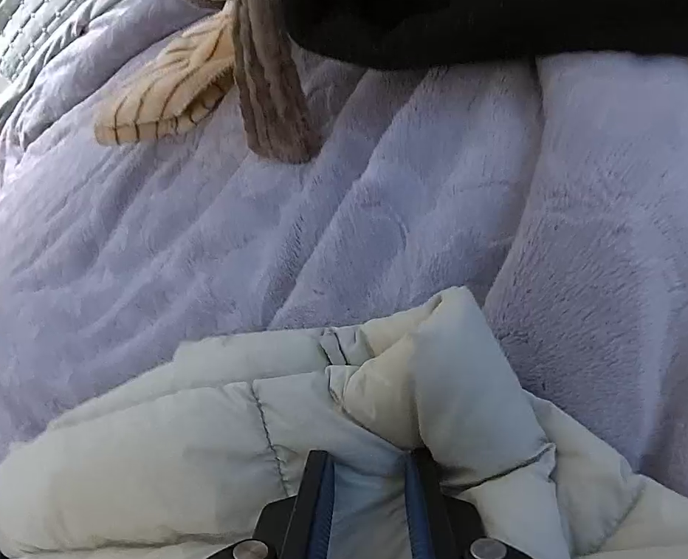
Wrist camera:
[request] Is the point at (573, 391) or is the point at (517, 249) the farther one from the camera? Reply in plain English.
[reply] It's the point at (517, 249).
[request] Work out how far the point at (269, 475) is from the camera's viewpoint. I need it in inches. Reply in plain English.
[reply] That's 4.3 in.
[request] What's the range from the camera to the point at (49, 476), in inches? Reply in plain English.
[reply] Estimated at 5.0 in.
